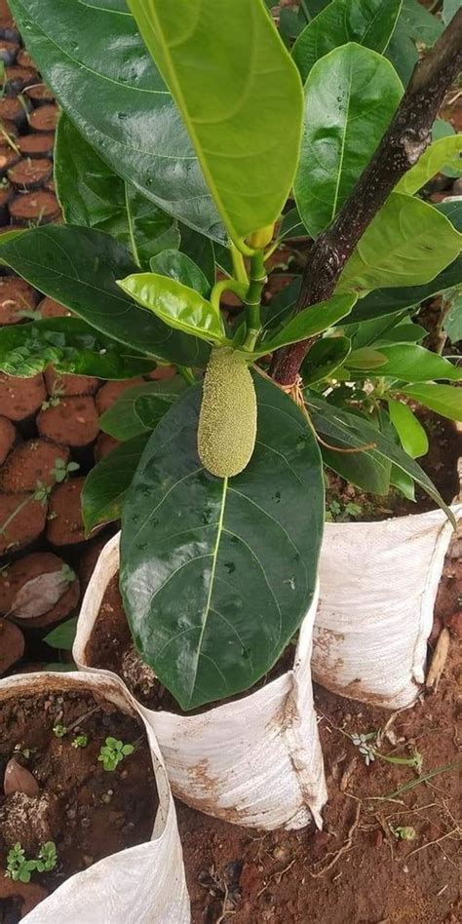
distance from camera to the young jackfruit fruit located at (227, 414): 62.3cm
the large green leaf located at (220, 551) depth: 69.1cm
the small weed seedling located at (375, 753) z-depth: 109.7cm
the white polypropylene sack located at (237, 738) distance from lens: 87.6cm
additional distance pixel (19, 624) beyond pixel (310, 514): 43.7cm
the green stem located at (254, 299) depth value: 64.0cm
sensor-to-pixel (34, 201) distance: 150.4cm
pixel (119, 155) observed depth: 64.1cm
